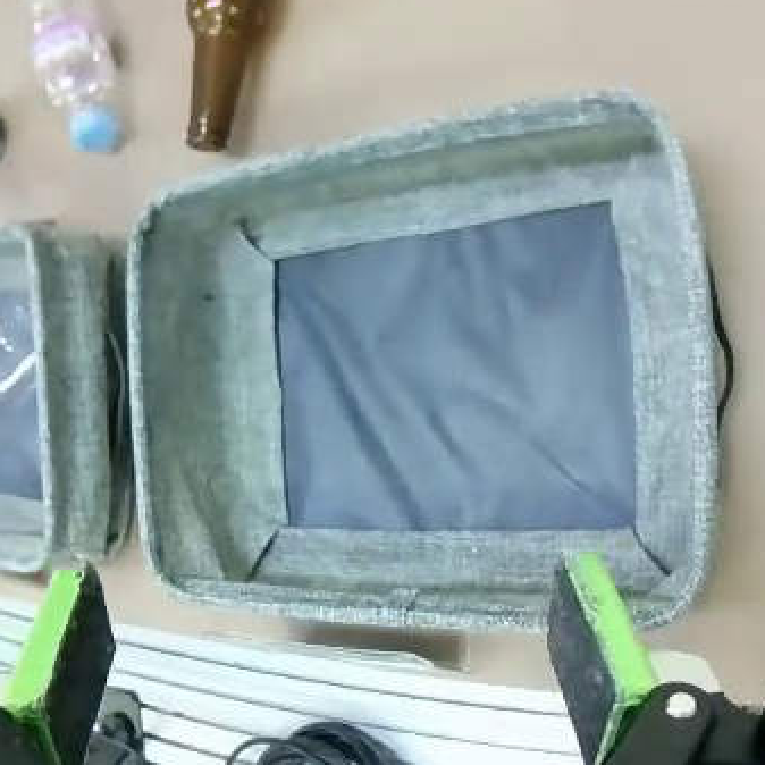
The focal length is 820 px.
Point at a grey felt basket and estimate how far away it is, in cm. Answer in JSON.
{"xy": [239, 250], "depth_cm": 48.8}
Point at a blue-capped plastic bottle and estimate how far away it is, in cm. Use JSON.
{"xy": [71, 55], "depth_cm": 53.8}
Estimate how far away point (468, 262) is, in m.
0.42
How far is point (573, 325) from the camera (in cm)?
39.4
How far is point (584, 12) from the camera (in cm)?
40.2
